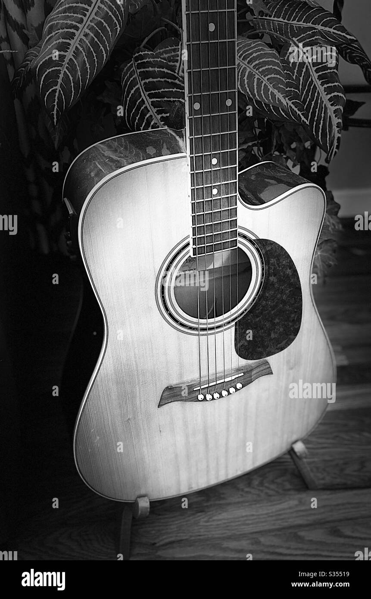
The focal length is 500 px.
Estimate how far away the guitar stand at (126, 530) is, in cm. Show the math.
Opposite edges: (144, 495), (116, 558)
Real size ≈ 12.6 cm
Apparent size = √((144 − 116)² + (558 − 495)²) = 69 px
Depth = focal length × real size / apparent size = 500 × 12.6 / 69 = 91.3 cm
